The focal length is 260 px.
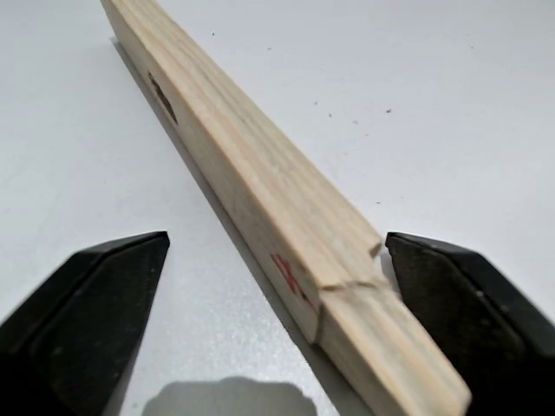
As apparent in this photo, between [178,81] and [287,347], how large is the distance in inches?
3.90

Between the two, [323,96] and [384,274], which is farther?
[323,96]

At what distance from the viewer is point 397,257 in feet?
0.290

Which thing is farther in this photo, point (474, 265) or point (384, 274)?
point (384, 274)

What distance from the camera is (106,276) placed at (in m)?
0.065

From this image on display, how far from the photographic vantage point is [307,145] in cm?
12.7

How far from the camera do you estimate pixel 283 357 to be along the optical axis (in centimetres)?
7.8

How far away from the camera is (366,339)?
0.056 metres

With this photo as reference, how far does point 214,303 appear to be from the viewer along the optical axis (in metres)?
0.086

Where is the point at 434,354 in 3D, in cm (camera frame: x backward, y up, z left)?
(-5.3, -2.7, -3.2)

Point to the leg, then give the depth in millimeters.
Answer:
(244, 165), 79 millimeters

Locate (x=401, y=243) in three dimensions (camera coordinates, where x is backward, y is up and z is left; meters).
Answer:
(-0.085, -0.007, -0.041)

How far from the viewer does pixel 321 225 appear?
0.071 meters

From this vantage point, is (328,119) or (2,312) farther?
(328,119)

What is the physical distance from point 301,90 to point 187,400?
0.152m

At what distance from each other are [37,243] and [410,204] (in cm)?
14.3

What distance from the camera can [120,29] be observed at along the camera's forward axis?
0.135m
